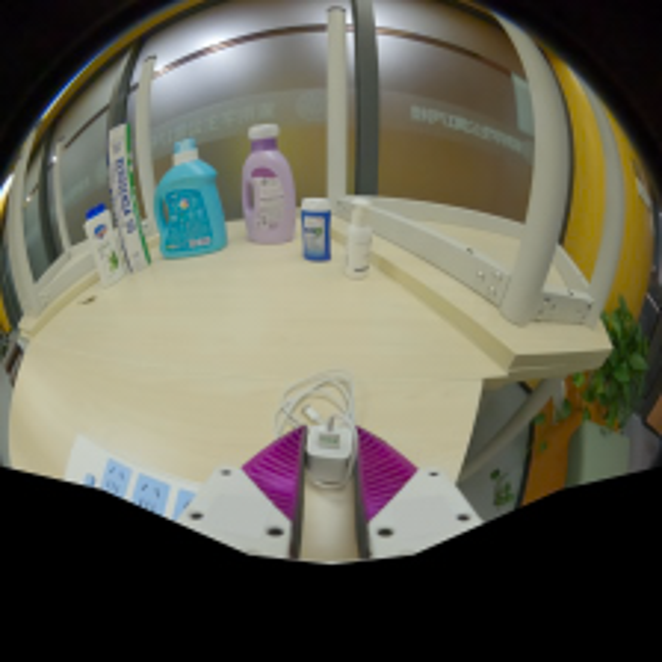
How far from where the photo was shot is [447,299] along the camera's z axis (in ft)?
1.054

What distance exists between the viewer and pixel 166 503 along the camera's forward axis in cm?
12.0

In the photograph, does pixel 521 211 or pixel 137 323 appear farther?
pixel 521 211

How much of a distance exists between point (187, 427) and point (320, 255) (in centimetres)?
35.7

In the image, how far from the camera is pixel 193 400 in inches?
9.03

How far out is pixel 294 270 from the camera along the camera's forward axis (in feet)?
1.440

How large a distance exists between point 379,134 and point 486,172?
1.359ft

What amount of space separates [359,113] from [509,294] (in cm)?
66.2

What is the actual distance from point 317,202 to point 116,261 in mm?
499

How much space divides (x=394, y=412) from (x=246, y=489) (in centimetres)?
17.0

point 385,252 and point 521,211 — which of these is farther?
point 521,211

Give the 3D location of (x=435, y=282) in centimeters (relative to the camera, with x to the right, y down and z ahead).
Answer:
(15.5, -7.1, 35.7)

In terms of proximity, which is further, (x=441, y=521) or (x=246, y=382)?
(x=246, y=382)

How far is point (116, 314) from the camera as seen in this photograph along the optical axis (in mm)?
349

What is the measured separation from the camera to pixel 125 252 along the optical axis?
0.458 m

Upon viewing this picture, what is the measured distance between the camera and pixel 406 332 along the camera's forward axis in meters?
0.311

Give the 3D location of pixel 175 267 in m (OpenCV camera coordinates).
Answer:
(-0.340, -0.137, 0.480)

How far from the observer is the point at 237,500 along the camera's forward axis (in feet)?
0.243

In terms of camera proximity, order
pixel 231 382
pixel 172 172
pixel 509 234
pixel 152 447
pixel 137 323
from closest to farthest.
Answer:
pixel 152 447 < pixel 231 382 < pixel 137 323 < pixel 172 172 < pixel 509 234

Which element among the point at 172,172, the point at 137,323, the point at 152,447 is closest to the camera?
the point at 152,447

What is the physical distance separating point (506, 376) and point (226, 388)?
12.66 inches

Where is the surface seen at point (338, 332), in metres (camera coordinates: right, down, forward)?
(0.008, 0.003, 0.312)

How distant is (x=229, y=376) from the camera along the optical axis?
0.840 feet
